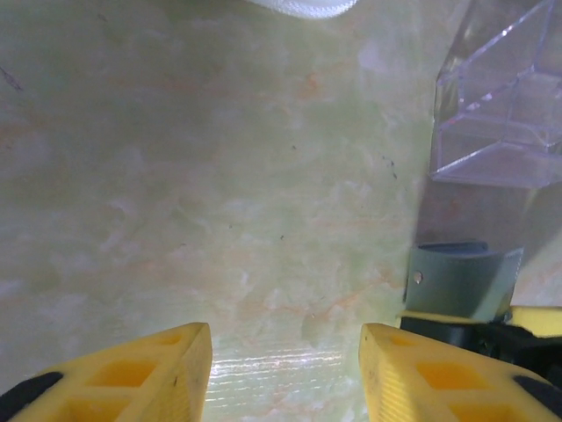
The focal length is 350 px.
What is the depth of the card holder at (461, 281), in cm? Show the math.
Physical span ≈ 6.4 cm
Edges: (407, 270), (514, 287)
Span in pixels = √((514 − 407)² + (287 − 270)²) = 108 px
Depth = focal length × physical span ÷ span in pixels = 350 × 6.4 ÷ 108 = 20.7 cm
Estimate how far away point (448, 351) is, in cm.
7.3
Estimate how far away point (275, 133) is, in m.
0.179
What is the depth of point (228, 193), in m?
0.173
